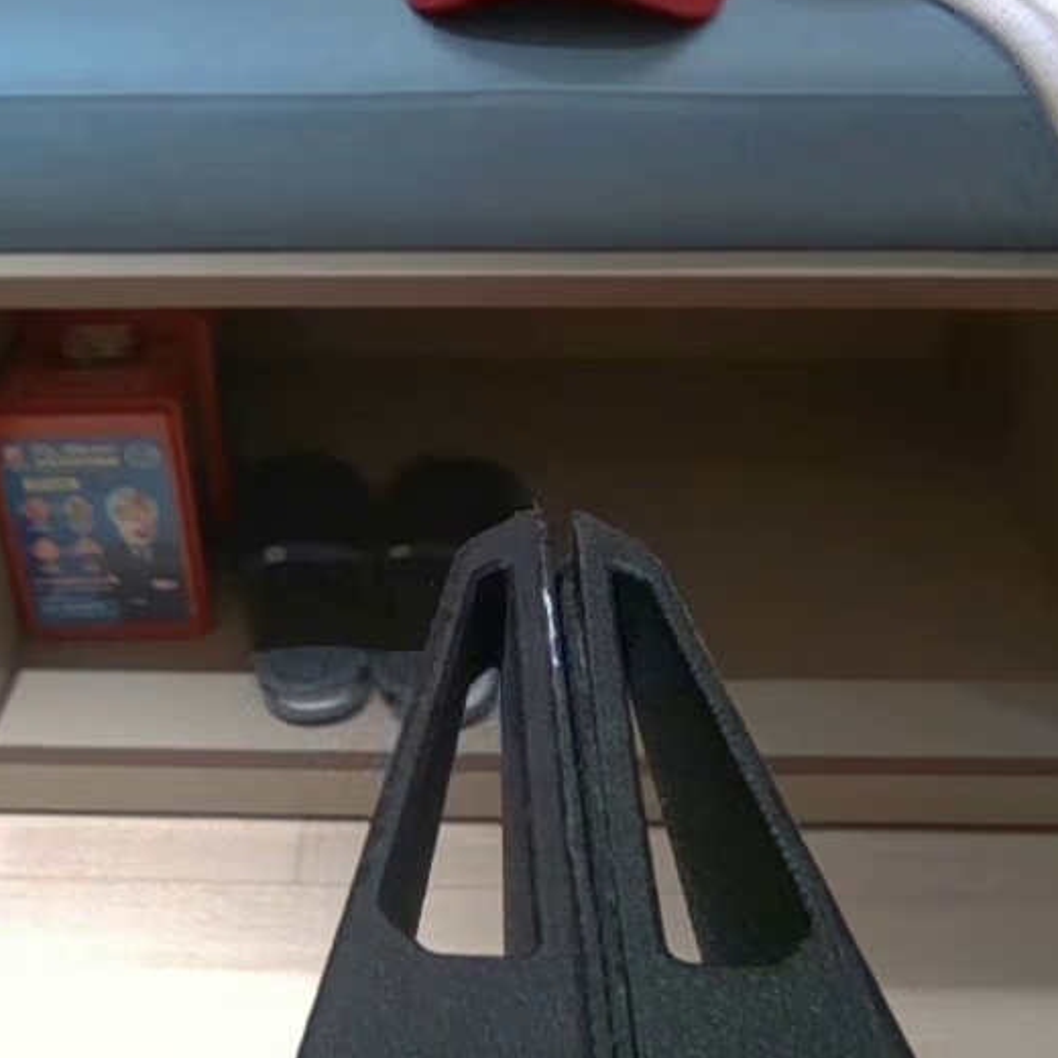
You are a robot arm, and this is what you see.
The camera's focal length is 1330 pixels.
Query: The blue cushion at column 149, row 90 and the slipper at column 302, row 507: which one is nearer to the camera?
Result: the blue cushion
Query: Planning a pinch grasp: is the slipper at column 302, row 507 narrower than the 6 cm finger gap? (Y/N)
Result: N
